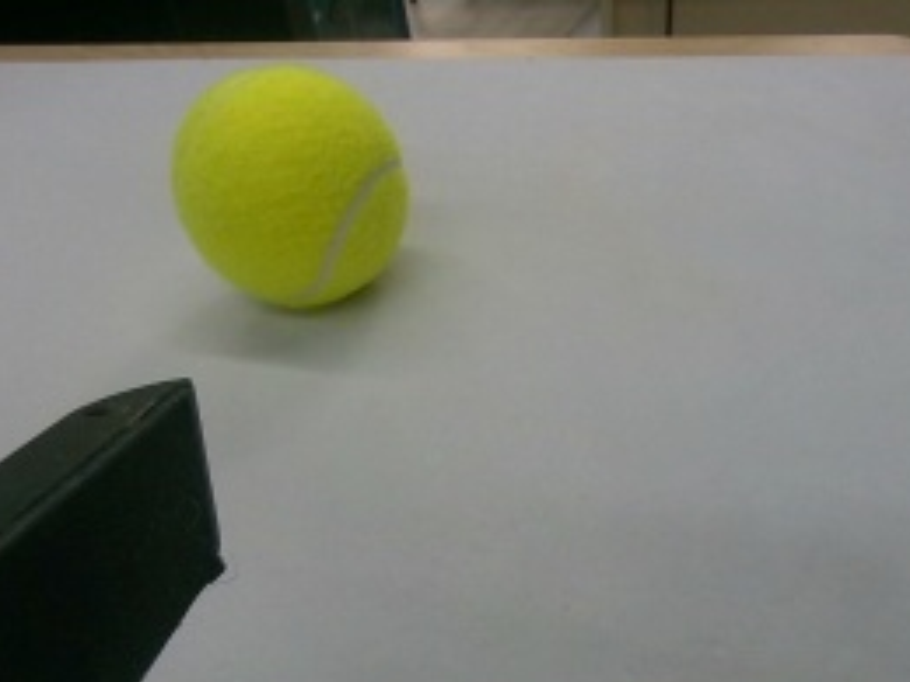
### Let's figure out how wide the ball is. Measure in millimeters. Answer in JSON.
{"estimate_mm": 61}

